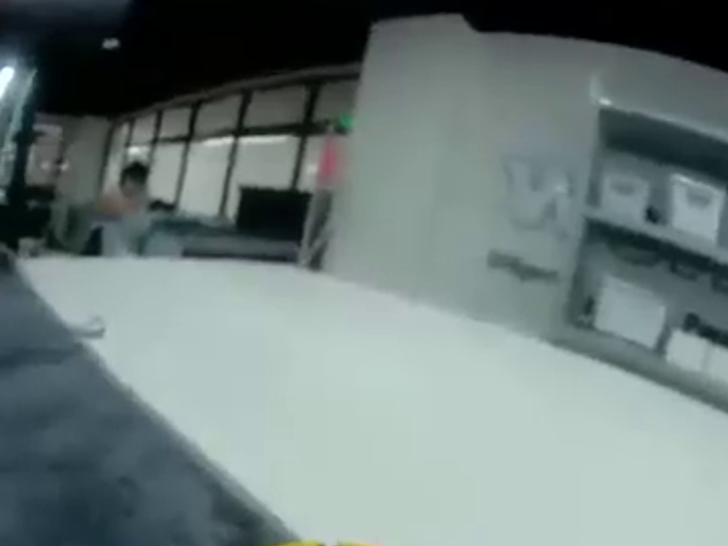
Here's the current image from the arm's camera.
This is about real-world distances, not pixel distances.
the spot at (19,341) to the spot at (218,89) straight line: 16 ft
the spot at (507,214) to the spot at (283,202) straight line: 7 ft
the spot at (85,323) to the spot at (196,230) straight line: 8 ft
deeper object, the spot at (283,202) vs the spot at (196,230): the spot at (283,202)
